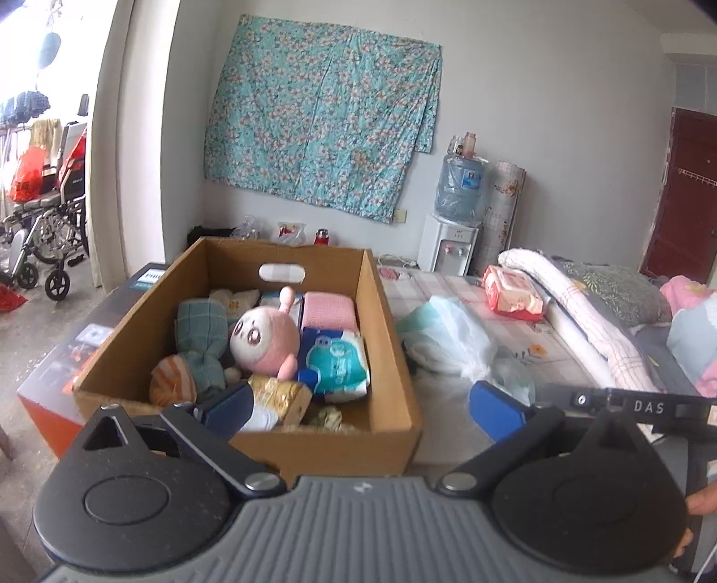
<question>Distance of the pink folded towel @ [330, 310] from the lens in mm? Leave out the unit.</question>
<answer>539</answer>
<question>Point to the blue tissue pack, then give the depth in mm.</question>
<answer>[336, 361], 411 mm</answer>
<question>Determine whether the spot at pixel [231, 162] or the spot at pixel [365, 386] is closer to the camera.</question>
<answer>spot at pixel [365, 386]</answer>
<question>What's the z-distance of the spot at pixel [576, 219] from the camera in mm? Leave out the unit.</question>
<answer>2061</answer>
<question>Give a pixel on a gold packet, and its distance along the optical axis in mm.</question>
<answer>[280, 397], 347 mm</answer>
